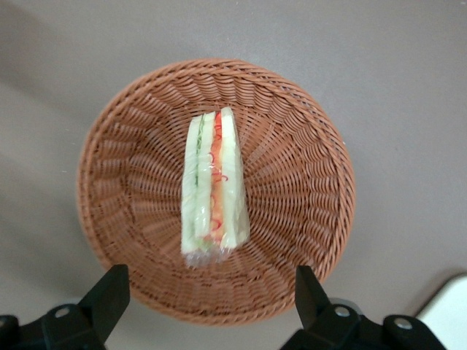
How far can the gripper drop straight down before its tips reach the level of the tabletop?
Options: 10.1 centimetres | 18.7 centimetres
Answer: 18.7 centimetres
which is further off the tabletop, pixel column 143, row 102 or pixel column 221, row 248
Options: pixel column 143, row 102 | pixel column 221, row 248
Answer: pixel column 221, row 248
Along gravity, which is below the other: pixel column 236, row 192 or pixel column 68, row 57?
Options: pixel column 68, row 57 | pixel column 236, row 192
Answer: pixel column 68, row 57
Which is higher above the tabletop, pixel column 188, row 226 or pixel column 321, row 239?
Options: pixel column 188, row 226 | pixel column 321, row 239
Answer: pixel column 188, row 226
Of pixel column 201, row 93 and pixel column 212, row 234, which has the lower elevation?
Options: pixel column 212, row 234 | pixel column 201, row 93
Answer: pixel column 201, row 93
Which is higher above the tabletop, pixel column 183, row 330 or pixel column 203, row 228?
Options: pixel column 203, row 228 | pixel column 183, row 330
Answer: pixel column 203, row 228
